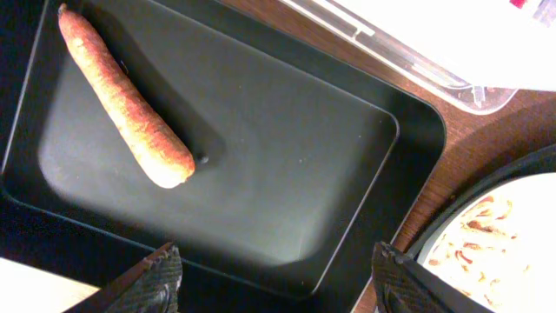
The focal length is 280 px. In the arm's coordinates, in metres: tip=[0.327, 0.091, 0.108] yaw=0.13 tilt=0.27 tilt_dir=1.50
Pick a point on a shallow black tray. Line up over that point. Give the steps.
Shallow black tray: pixel (260, 174)
Where the gripper would land: (270, 172)
Error right in the image ≈ -0.008 m
Error up in the image ≈ -0.001 m
Image right, in the arm's axes = (cos(yaw), sin(yaw)) = (cos(0.13), sin(0.13)) = (0.992, 0.130)
Image up, in the arm's axes = (-sin(yaw), cos(yaw)) = (-0.130, 0.992)
Move = error right × image right + error up × image up = -0.008 × (0.992, 0.130) + (-0.001) × (-0.130, 0.992) = (-0.008, -0.002) m
Goal = tip + move = (0.327, 0.091) + (-0.008, -0.002) = (0.319, 0.089) m
Distance to move = √((-0.008)² + (-0.002)²) = 0.008 m
Lined up before moving (within 0.02 m)? 0.008 < 0.02, so yes
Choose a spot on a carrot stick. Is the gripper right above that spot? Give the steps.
Carrot stick: pixel (126, 109)
Where the gripper would land: (270, 172)
Error right in the image ≈ -0.093 m
Error up in the image ≈ 0.046 m
Image right, in the arm's axes = (cos(yaw), sin(yaw)) = (cos(0.13), sin(0.13)) = (0.992, 0.130)
Image up, in the arm's axes = (-sin(yaw), cos(yaw)) = (-0.130, 0.992)
Move = error right × image right + error up × image up = -0.093 × (0.992, 0.130) + 0.046 × (-0.130, 0.992) = (-0.098, 0.034) m
Goal = tip + move = (0.327, 0.091) + (-0.098, 0.034) = (0.229, 0.125) m
Distance to move = √((-0.098)² + 0.034²) = 0.104 m
Lined up (within 0.02 m)? 0.104 ≥ 0.02, so no
